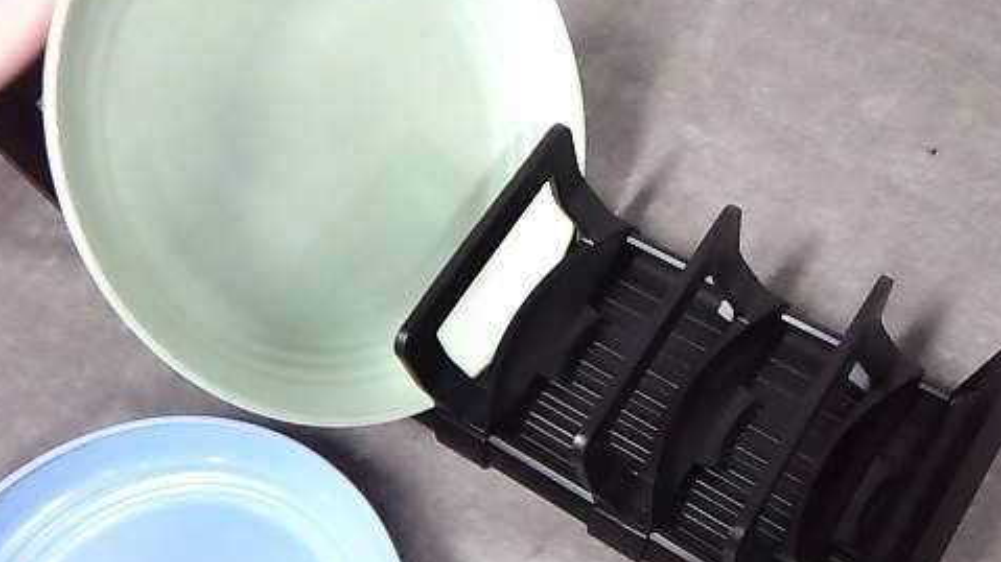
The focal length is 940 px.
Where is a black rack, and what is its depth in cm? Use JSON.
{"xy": [742, 446], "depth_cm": 35.9}
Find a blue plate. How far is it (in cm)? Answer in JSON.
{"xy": [143, 554], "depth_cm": 36.8}
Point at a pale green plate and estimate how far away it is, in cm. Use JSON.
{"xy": [306, 76], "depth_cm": 33.2}
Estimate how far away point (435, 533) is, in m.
0.367
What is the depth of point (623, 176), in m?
0.422
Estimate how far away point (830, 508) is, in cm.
33.8
